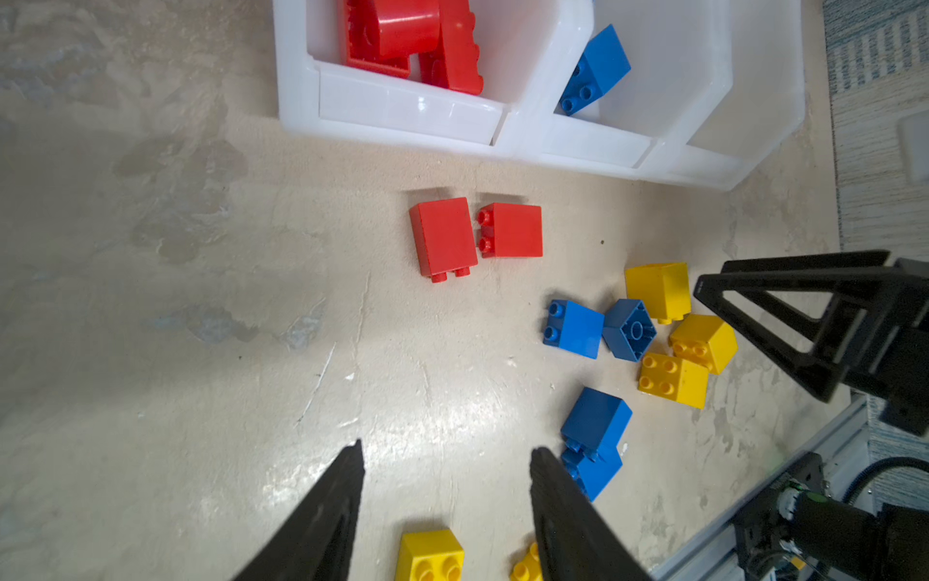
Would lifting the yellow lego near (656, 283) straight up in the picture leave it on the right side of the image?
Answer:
Yes
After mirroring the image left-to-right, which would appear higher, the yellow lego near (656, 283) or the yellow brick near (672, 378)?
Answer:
The yellow lego
